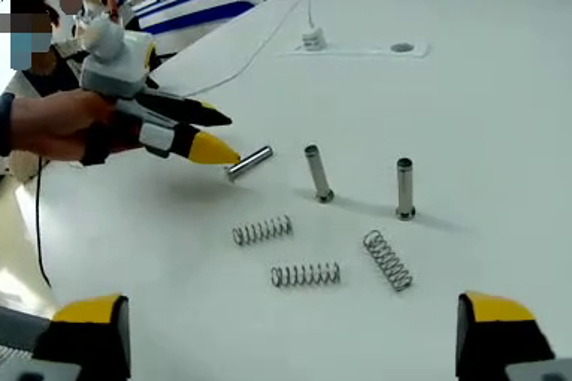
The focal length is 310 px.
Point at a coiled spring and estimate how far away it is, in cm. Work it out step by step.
Pixel: (250, 233)
Endpoints: (233, 237), (290, 223)
Apparent size = sqrt((290 - 233)**2 + (237 - 223)**2) = 59 px
Actual size ~ 5.3 cm
Depth = focal length * actual size / apparent size = 310 * 5.3 / 59 = 27.8 cm
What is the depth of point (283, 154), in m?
0.357
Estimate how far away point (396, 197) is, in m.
0.264
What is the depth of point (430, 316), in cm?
17.5
